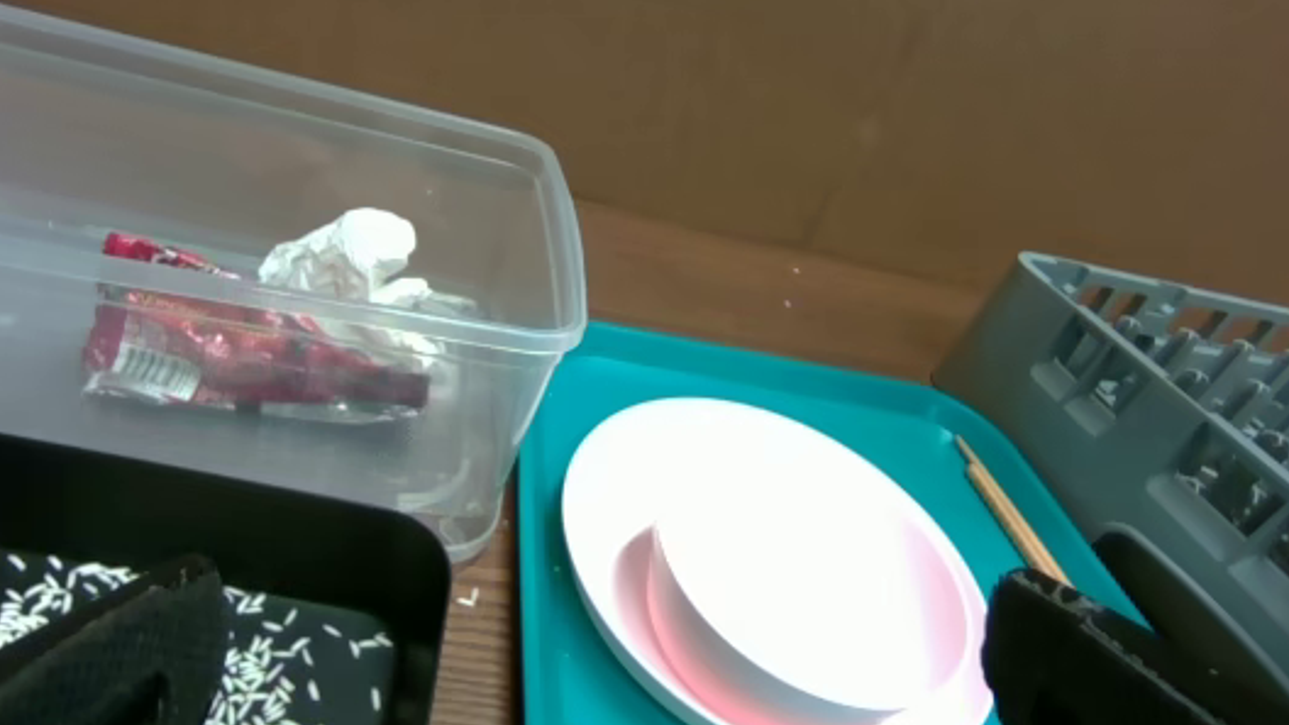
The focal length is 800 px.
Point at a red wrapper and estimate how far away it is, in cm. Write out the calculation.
Location: (198, 352)
Edge pixels: (88, 336), (426, 390)
Size in the image = sqrt((426 - 88)^2 + (390 - 336)^2) = 342 px
Real size ≈ 9.8 cm
Depth = focal length * real size / size in the image = 800 * 9.8 / 342 = 22.9 cm
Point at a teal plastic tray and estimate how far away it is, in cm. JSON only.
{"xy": [594, 716], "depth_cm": 26.5}
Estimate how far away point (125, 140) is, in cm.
37.2
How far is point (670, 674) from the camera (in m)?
0.266
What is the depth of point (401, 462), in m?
0.271
